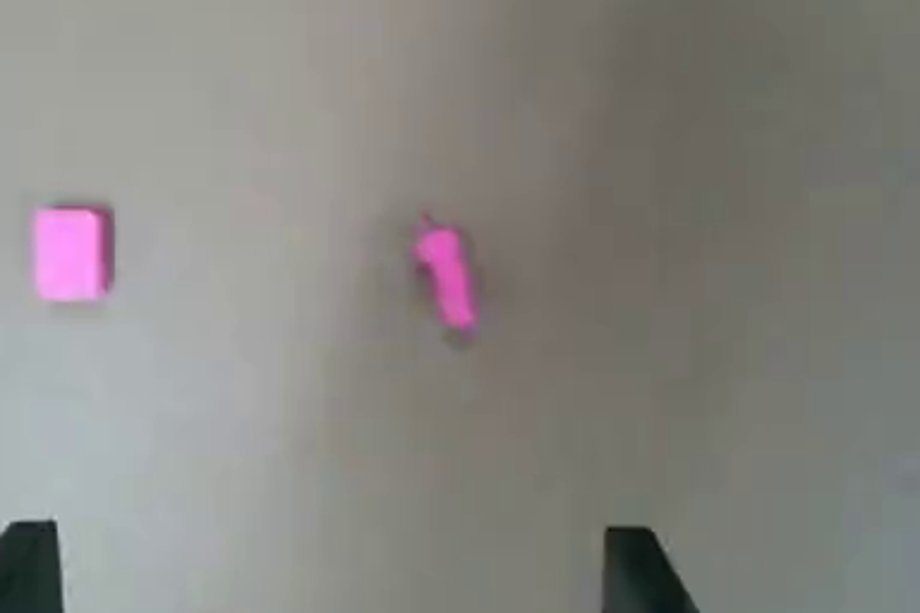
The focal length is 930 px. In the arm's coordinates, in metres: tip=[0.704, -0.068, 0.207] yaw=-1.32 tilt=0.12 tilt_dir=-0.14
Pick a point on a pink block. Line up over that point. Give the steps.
Pink block: at (73, 238)
Spot straight below the gripper: (350, 360)
Error right in the image ≈ -0.104 m
Error up in the image ≈ 0.048 m
Image right, in the arm's axes = (cos(yaw), sin(yaw)) = (cos(-1.32), sin(-1.32)) = (0.248, -0.969)
Image up, in the arm's axes = (-sin(yaw), cos(yaw)) = (0.969, 0.248)
Move = error right * image right + error up * image up = -0.104 * (0.248, -0.969) + 0.048 * (0.969, 0.248) = (0.021, 0.113) m
Goal = tip + move = (0.704, -0.068) + (0.021, 0.113) = (0.725, 0.045) m
Distance to move = sqrt(0.021^2 + 0.113^2) = 0.115 m
Lined up already (within 0.02 m)? 0.115 >= 0.02, so no
